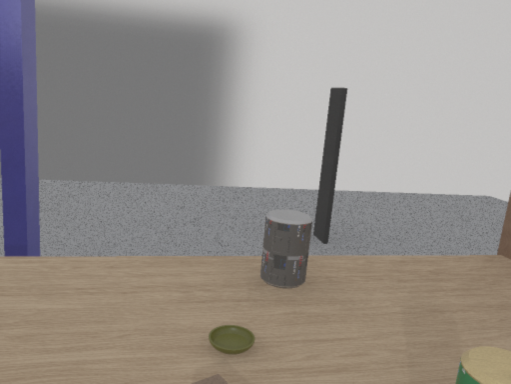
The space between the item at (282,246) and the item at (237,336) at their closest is 0.150 m.
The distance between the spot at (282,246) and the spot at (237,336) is 0.175 m.
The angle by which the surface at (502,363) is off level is 0°.
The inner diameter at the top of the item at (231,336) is 0.050 m.
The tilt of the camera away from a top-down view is 78°.
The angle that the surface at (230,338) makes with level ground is 1°.
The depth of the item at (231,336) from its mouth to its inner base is 0.008 m.
